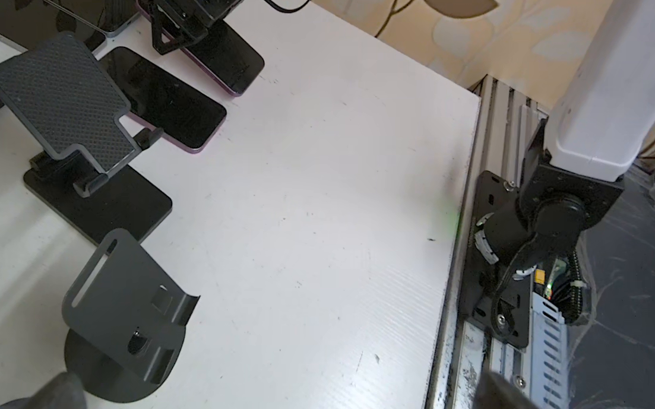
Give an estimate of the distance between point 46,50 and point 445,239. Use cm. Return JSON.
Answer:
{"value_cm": 41.3}
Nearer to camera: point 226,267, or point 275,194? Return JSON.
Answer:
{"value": "point 226,267"}
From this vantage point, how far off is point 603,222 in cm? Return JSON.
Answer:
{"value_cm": 57.3}
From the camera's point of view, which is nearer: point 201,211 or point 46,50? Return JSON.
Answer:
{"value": "point 46,50"}
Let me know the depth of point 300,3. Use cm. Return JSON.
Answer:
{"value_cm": 59.4}
